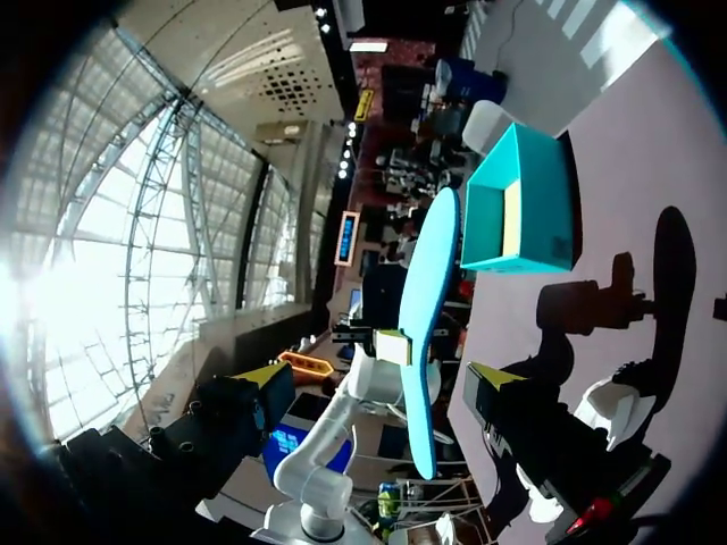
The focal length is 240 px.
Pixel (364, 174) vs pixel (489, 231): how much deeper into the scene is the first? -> ~18.3 feet
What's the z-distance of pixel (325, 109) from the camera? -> ~16.4 feet
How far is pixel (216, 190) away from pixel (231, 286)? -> ~7.4 feet
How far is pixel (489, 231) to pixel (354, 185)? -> ~21.0 feet
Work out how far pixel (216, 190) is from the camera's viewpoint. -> ~13.6 feet
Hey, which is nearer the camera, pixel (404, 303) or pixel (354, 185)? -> pixel (404, 303)
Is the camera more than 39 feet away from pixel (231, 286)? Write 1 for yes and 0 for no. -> 0
